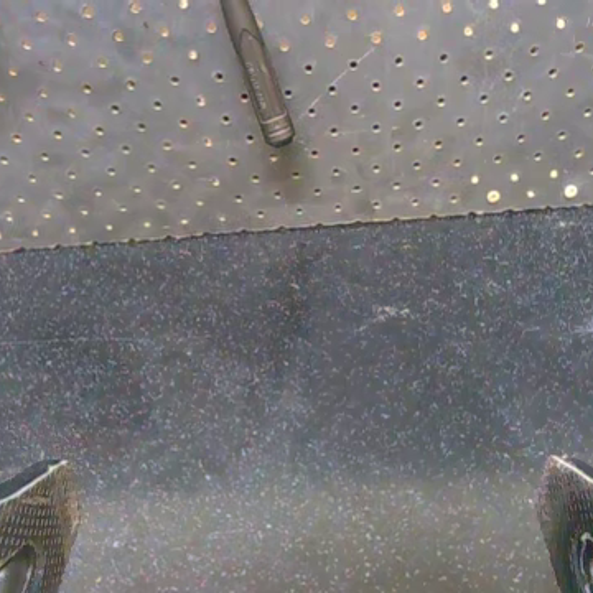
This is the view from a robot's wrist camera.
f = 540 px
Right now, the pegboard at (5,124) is 12.5 in from the gripper tips.
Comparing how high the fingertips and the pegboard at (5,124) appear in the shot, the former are lower.
